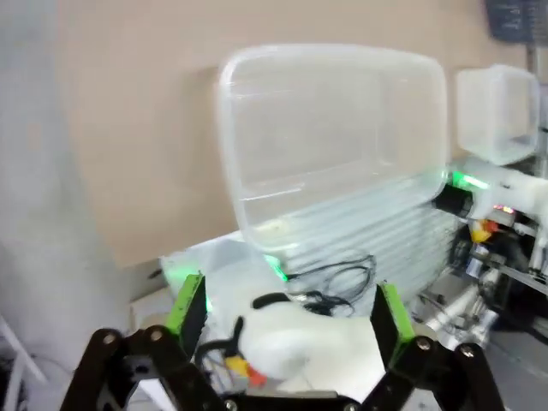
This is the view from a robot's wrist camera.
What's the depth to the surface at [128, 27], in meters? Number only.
0.283
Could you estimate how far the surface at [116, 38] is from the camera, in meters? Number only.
0.282
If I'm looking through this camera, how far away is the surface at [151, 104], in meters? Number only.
0.327
